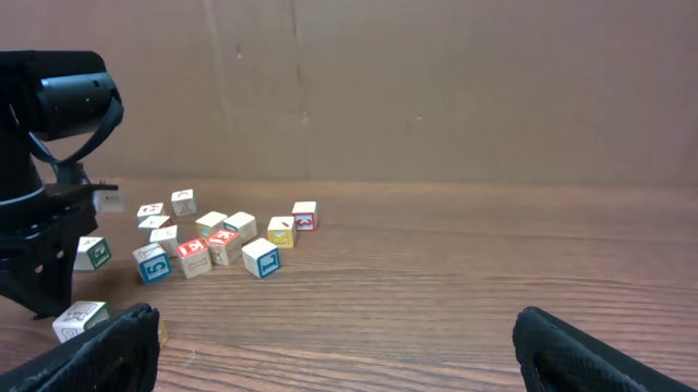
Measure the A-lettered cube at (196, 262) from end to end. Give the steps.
Physical span ≈ 4.1 cm
Edges: (188, 241), (201, 274)
Span in the image = √((201 − 188)² + (274 − 241)²) = 35 px
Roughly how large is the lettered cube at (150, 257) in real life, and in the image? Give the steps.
Physical span ≈ 4.1 cm
Edges: (146, 246), (159, 278)
Span in the image = √((159 − 146)² + (278 − 246)²) = 35 px
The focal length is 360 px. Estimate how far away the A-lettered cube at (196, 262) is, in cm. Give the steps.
Depth = focal length × physical span ÷ span in the image = 360 × 4.1 ÷ 35 = 42.2 cm
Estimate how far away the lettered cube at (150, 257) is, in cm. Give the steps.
Depth = focal length × physical span ÷ span in the image = 360 × 4.1 ÷ 35 = 42.2 cm
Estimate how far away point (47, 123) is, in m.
0.273
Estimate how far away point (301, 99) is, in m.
0.588
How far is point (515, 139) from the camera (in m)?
0.565
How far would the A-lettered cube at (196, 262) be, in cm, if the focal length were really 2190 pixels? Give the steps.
Depth = focal length × physical span ÷ span in the image = 2190 × 4.1 ÷ 35 = 256.5 cm
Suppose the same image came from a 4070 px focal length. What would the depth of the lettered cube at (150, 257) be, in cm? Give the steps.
Depth = focal length × physical span ÷ span in the image = 4070 × 4.1 ÷ 35 = 476.8 cm
